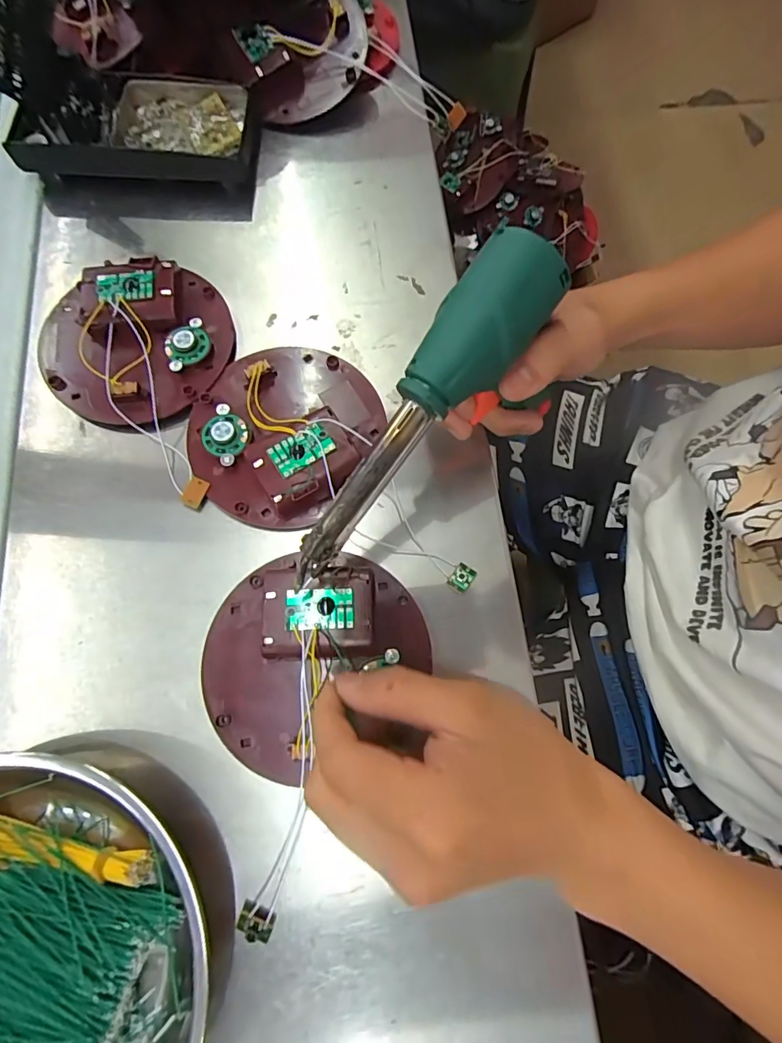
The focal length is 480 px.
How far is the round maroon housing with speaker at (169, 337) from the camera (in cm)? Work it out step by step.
Edge pixels: (37, 344), (236, 344)
Real span ~ 12.8 cm
Apparent span = 236 - 37 = 199 px
Depth = focal length * real span / apparent span = 480 * 12.8 / 199 = 30.9 cm
